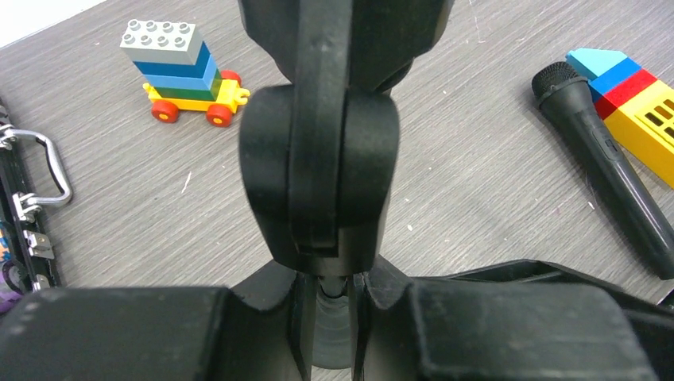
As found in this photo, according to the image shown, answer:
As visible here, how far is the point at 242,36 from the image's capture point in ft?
1.46

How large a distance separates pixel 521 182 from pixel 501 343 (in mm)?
371

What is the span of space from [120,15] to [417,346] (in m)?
0.59

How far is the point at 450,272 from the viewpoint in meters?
0.32

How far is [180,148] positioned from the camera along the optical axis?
1.259ft

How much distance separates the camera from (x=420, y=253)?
1.086 feet

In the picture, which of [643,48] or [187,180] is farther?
[643,48]

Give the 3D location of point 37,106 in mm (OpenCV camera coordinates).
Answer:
(-363, -103, 411)

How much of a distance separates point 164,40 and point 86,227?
0.680ft

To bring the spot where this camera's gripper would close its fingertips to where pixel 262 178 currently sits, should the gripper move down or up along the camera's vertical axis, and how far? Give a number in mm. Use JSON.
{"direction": "up", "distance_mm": 21}

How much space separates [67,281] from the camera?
1.085 feet

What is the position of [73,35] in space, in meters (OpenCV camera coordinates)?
(-0.353, -0.209, 0.455)

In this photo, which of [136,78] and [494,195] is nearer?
[494,195]

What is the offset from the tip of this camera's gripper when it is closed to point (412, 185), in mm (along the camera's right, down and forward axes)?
(81, -25, 209)

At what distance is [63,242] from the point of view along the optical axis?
34.6cm

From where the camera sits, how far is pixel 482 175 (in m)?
0.36

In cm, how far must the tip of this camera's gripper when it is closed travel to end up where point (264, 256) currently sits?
20.2

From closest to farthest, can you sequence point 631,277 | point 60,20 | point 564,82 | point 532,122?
point 631,277, point 564,82, point 532,122, point 60,20

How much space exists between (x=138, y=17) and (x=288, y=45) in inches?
20.58

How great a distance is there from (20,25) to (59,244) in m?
0.34

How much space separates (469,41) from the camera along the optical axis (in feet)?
1.41

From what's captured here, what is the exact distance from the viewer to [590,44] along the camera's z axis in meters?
0.42

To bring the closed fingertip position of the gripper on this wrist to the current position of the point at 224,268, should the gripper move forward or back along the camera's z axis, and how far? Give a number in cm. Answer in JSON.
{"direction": "forward", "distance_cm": 18.2}

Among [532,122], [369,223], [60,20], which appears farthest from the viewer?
[60,20]

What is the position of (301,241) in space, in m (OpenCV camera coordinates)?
(-0.006, 0.009, 0.063)

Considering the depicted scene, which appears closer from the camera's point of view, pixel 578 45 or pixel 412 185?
pixel 412 185

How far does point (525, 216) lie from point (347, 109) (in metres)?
0.34
